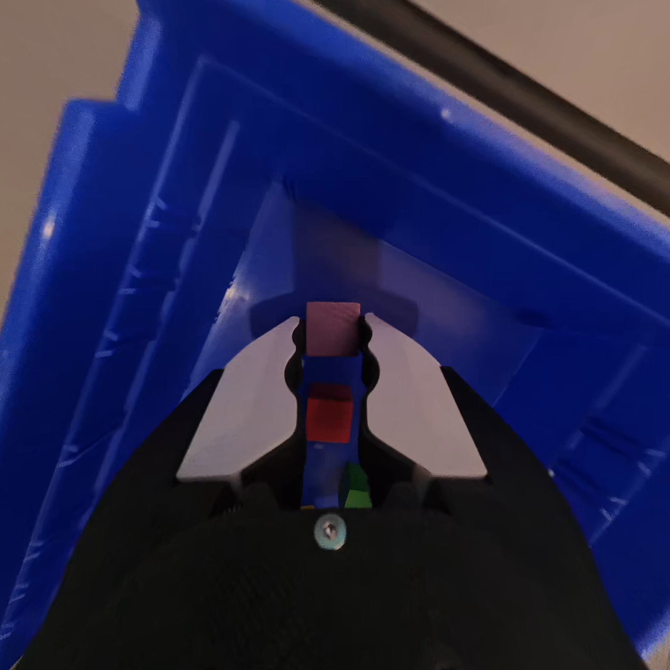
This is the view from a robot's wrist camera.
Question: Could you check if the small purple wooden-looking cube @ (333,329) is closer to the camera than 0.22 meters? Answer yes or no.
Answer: Yes.

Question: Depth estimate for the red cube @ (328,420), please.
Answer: Roughly 15.4 centimeters.

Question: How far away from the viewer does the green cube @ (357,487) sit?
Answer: Roughly 16.7 centimeters.

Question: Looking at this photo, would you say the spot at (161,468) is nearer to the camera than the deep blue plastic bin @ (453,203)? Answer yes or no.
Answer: Yes.

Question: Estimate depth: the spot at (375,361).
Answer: Roughly 9.9 centimeters.

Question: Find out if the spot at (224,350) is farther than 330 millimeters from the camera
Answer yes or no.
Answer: No.

